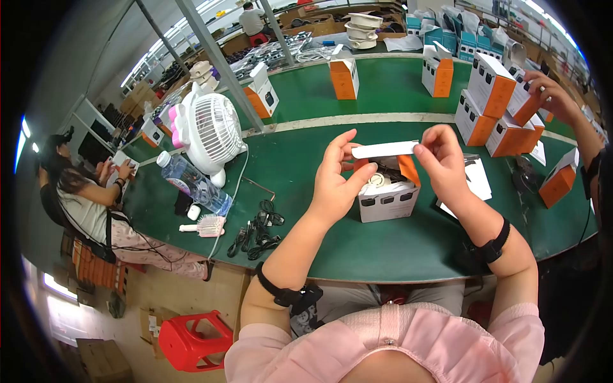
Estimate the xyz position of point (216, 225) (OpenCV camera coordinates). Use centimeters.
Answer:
(-25.0, 8.1, 44.8)

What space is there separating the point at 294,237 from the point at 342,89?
0.478 meters

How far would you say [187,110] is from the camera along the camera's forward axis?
34.9 cm

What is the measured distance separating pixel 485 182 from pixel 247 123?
72.6cm

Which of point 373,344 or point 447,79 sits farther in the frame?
point 447,79

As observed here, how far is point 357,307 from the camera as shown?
46.3cm

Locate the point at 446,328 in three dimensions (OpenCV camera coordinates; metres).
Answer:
(0.166, 0.170, 0.161)

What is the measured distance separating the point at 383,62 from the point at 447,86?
39.4 cm

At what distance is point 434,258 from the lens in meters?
0.305

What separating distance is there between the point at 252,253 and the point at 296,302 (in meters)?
0.149

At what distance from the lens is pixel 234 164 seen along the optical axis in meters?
0.555

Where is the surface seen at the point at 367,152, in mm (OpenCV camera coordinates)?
(68, -55, 251)

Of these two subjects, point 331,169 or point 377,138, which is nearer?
point 331,169

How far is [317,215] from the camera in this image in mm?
263

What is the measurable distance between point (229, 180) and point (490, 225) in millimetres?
610

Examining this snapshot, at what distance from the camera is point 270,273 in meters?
0.286

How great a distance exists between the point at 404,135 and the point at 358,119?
138 millimetres

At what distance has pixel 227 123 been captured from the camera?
1.402 ft

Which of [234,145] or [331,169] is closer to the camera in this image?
[331,169]

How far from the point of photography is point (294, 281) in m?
0.290

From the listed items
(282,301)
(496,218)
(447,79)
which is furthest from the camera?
(447,79)

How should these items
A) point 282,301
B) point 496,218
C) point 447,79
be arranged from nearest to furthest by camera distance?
point 496,218 → point 282,301 → point 447,79

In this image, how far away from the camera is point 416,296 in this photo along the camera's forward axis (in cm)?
46.6
